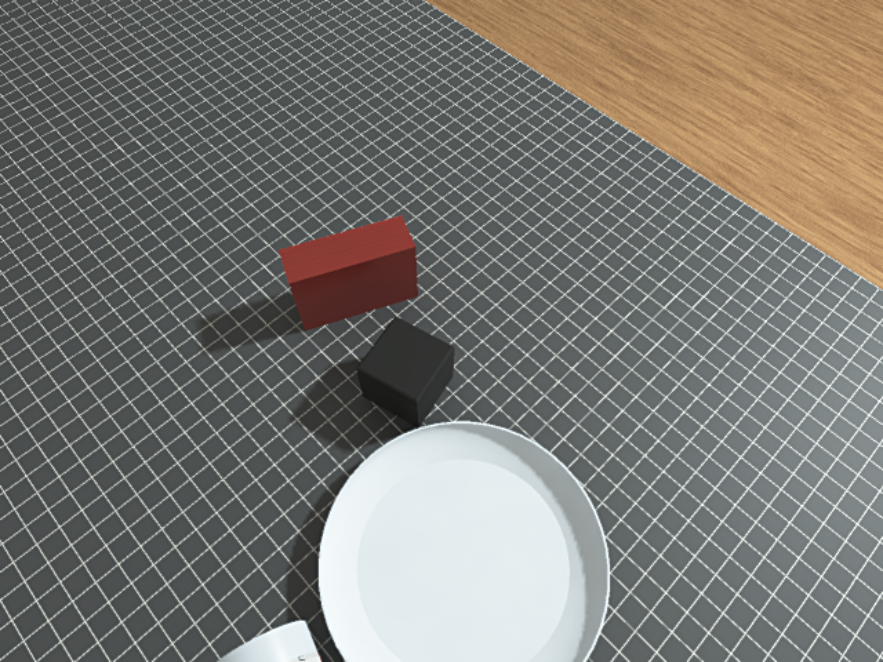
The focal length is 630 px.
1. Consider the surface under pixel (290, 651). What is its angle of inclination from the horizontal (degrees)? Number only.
42
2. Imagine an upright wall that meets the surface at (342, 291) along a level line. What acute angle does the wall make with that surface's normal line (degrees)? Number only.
90
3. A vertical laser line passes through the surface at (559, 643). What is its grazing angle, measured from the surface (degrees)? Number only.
67
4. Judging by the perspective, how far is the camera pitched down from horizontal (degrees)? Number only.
60
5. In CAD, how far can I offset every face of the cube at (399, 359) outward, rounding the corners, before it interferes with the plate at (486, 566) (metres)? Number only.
0.006
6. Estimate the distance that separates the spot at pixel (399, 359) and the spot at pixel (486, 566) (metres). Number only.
0.121
